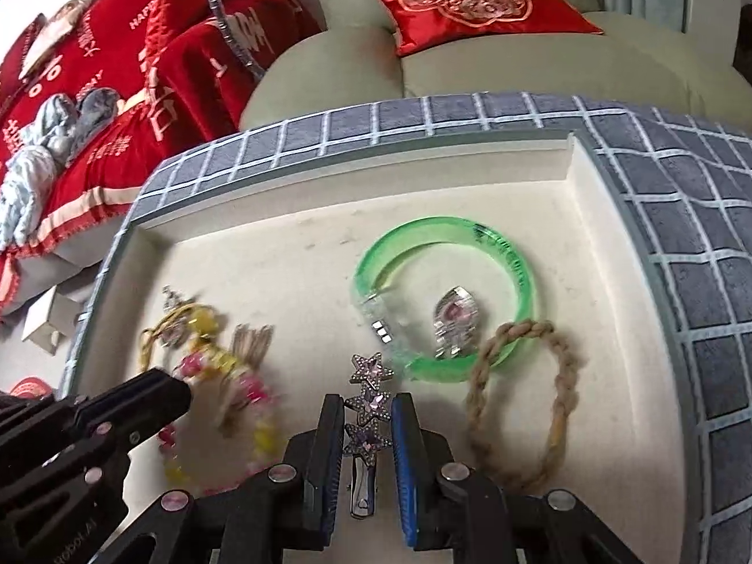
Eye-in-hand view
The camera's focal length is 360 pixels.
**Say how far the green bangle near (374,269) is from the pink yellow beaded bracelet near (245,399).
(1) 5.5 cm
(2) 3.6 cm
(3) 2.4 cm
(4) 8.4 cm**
4

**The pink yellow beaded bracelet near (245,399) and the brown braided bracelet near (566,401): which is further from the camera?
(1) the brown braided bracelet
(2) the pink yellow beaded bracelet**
2

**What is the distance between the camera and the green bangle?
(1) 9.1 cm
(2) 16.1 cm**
2

